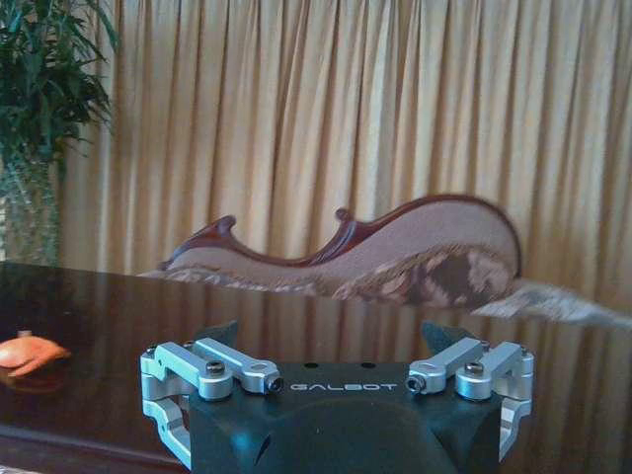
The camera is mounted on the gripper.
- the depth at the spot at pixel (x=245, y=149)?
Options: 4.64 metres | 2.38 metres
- 2.38 metres
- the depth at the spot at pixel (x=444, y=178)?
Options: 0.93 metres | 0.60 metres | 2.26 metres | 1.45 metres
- 2.26 metres
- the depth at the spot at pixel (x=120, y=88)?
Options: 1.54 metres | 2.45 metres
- 2.45 metres
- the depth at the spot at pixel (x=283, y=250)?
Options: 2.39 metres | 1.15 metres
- 2.39 metres
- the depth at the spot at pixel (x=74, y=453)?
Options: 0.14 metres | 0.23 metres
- 0.23 metres
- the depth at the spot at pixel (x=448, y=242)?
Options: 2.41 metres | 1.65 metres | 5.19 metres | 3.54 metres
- 1.65 metres
